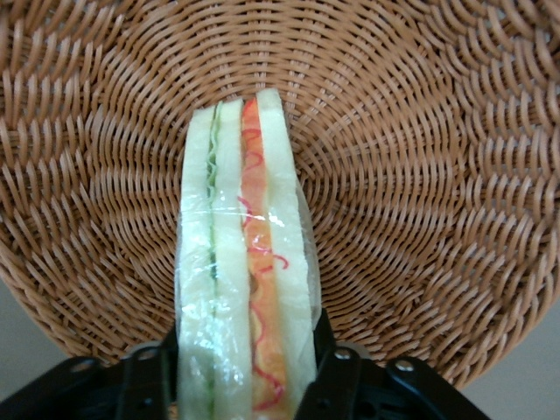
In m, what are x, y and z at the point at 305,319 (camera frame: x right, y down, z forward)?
(0.009, 0.039, 0.125)

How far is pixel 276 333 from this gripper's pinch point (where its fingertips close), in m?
0.04

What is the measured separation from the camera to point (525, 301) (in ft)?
0.52

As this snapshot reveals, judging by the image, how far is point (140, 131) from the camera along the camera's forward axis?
190mm

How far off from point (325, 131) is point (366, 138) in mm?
23

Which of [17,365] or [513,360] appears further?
[17,365]

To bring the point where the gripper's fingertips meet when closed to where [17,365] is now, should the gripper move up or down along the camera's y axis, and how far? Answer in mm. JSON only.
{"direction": "down", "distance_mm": 67}

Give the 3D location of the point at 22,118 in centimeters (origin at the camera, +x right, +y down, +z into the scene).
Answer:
(-12.9, -4.8, 16.7)

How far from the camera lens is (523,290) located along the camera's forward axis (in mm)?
160

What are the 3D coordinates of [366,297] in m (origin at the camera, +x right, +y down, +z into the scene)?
(0.053, 0.053, 0.215)

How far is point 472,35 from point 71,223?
23.2cm

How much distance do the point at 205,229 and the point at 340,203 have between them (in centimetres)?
9.3

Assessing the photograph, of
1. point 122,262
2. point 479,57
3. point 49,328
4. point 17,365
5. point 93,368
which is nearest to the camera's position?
point 93,368

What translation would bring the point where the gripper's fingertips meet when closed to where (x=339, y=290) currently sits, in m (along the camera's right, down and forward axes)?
(0.048, -0.004, 0.051)

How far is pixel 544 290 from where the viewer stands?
0.16 metres

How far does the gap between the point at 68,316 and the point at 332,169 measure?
0.561 feet

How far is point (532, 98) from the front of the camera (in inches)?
5.83

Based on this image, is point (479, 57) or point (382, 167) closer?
point (479, 57)

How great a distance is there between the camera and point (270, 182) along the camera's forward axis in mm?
141

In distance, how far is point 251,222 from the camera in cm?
13.4

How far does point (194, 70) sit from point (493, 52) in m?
0.14

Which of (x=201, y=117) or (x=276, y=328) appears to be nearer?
(x=276, y=328)

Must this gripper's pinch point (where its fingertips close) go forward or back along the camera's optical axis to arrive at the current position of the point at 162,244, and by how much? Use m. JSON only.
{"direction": "forward", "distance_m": 0.050}

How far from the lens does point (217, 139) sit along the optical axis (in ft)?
0.50

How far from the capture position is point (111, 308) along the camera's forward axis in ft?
0.68

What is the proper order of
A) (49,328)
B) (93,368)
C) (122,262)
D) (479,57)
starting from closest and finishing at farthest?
(93,368), (479,57), (49,328), (122,262)

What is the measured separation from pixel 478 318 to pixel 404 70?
0.440 ft
